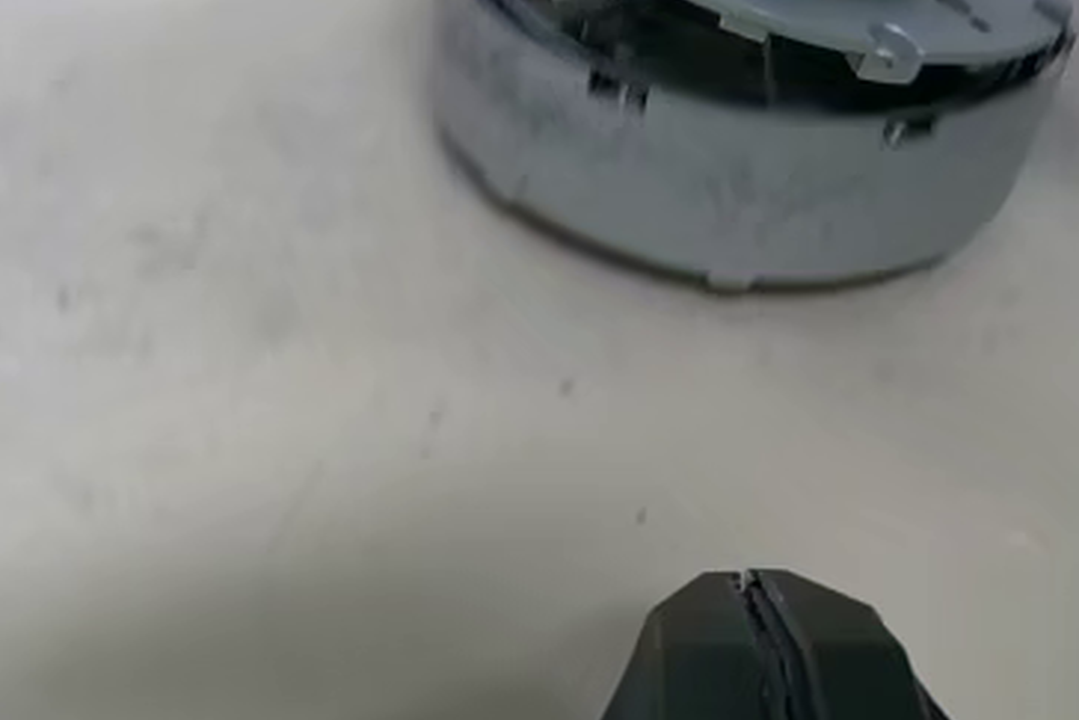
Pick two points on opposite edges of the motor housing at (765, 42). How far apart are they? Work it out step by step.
Physical span ~ 8.3 cm
Opposite edges: (428, 42), (1071, 42)
Span in the image = 1071 - 428 = 643 px
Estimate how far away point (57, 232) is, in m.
0.143
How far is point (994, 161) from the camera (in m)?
0.152
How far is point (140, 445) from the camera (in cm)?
12.7
